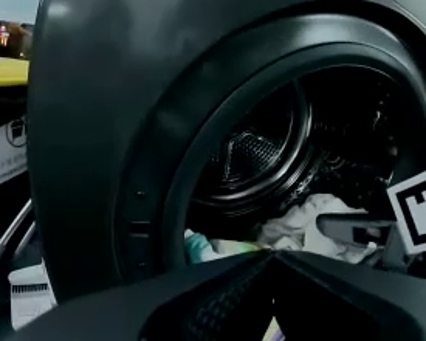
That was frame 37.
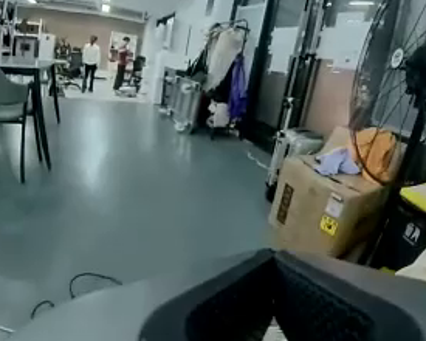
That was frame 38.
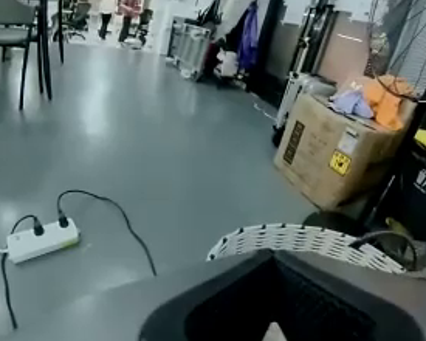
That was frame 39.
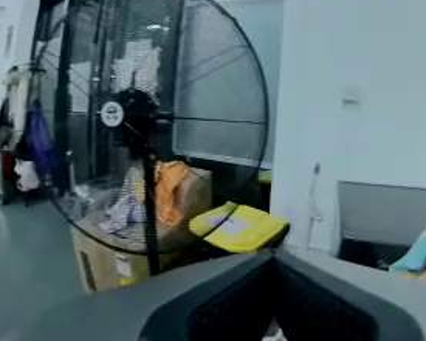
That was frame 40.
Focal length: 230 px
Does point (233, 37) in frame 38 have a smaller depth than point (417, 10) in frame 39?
no

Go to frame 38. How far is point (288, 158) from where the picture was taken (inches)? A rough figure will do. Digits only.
51

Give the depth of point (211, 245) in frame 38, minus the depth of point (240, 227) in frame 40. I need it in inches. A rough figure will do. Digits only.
7

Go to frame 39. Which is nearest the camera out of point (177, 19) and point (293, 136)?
point (293, 136)

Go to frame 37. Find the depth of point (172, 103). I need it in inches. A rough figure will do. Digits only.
6

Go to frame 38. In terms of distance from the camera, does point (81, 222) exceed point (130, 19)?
no

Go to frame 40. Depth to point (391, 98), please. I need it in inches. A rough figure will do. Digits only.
34

